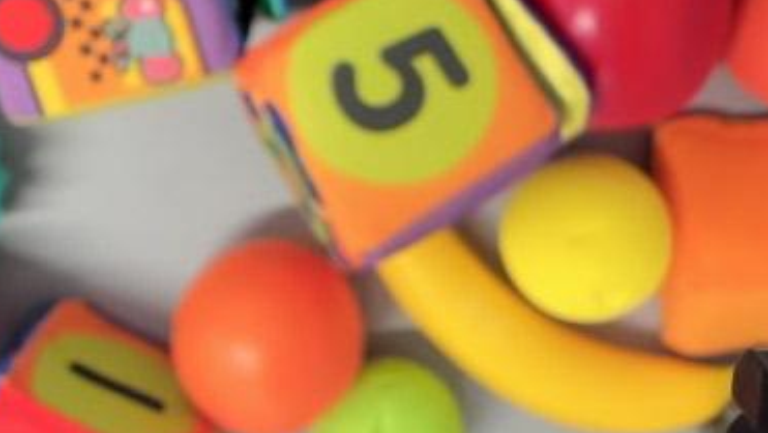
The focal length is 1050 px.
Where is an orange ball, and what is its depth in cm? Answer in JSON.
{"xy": [268, 336], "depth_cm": 36.8}
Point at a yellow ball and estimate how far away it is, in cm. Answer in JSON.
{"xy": [586, 237], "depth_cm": 36.5}
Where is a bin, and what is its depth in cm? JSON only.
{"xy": [168, 195], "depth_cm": 42.1}
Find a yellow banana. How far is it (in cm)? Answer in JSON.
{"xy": [541, 361], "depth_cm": 40.2}
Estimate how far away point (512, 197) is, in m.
0.385
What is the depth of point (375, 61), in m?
0.316
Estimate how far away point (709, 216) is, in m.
0.381
